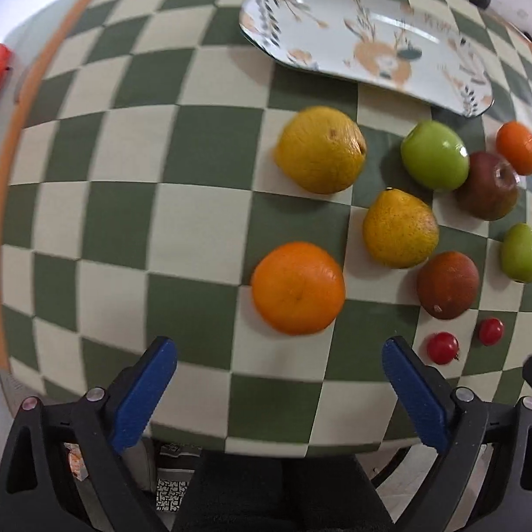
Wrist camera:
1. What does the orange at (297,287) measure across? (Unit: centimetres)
Around 6.3 centimetres.
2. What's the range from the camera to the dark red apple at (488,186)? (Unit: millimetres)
Around 156 millimetres.
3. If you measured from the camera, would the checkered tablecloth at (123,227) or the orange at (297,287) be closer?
The orange.
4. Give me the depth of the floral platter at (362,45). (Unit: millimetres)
Around 189 millimetres.
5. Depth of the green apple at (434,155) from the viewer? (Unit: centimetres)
Around 15.6 centimetres.
